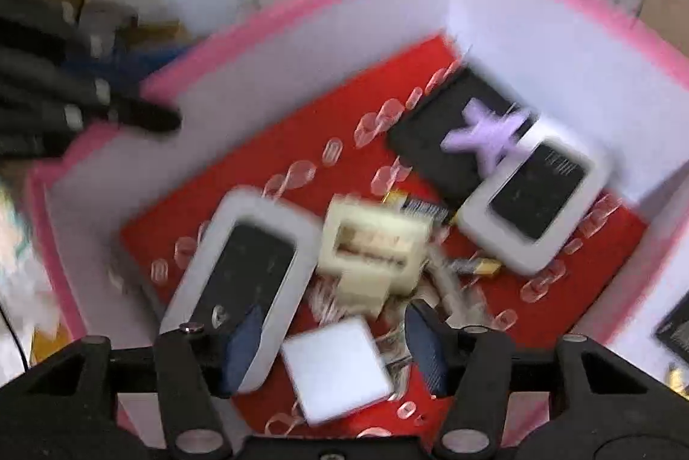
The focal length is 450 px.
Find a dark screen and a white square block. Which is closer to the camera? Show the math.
Dark screen: pixel (245, 275), depth ≈ 23.3 cm
White square block: pixel (337, 369), depth ≈ 20.7 cm
Comparison: 20.7 < 23.3
Closer to the camera: white square block
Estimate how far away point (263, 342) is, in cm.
22.1
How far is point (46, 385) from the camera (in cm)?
6.7
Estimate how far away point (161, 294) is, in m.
0.235
